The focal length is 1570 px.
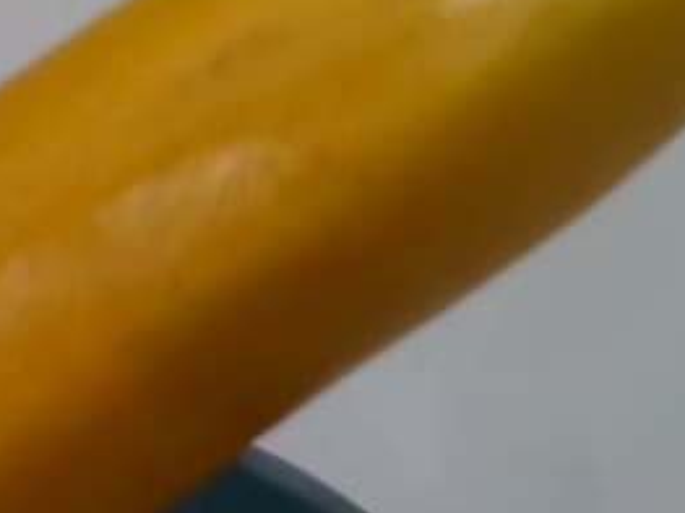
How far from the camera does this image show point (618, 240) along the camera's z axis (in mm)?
398

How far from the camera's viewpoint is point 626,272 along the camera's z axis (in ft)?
1.281

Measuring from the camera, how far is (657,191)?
408 millimetres

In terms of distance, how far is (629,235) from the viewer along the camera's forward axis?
15.69 inches

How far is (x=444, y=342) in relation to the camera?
381 millimetres

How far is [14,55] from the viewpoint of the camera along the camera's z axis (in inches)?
18.70

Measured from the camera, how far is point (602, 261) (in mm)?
393

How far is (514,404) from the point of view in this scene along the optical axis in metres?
0.367
